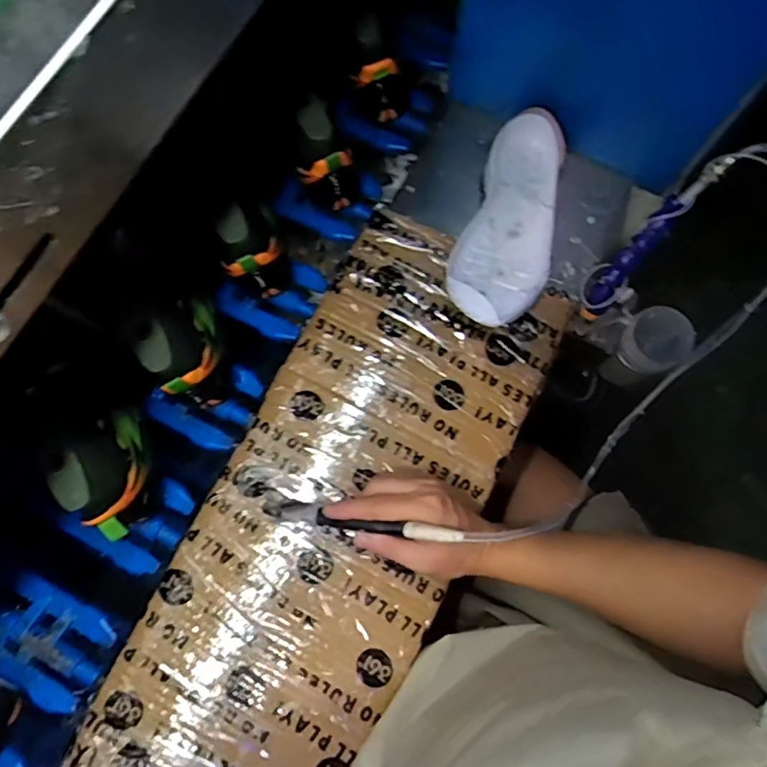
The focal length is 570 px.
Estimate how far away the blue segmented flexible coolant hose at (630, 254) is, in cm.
55.0
